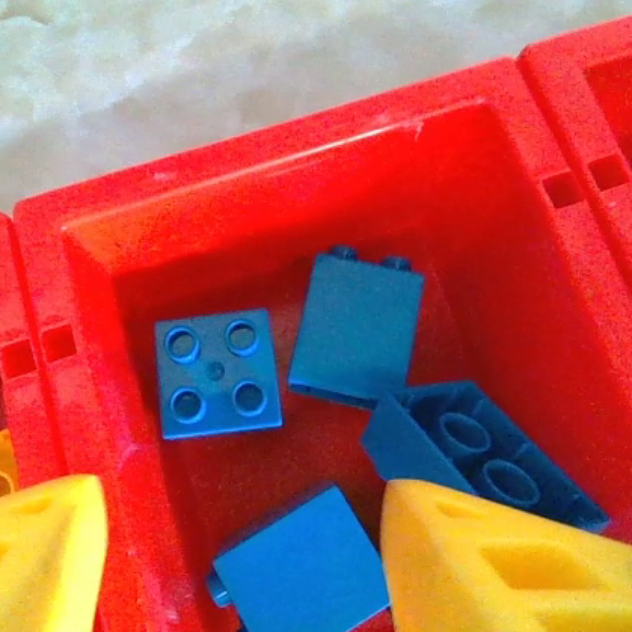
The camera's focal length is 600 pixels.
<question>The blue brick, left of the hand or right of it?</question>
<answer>right</answer>
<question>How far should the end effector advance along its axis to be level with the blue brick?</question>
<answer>3.6 cm</answer>
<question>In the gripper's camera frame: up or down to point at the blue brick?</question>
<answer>down</answer>
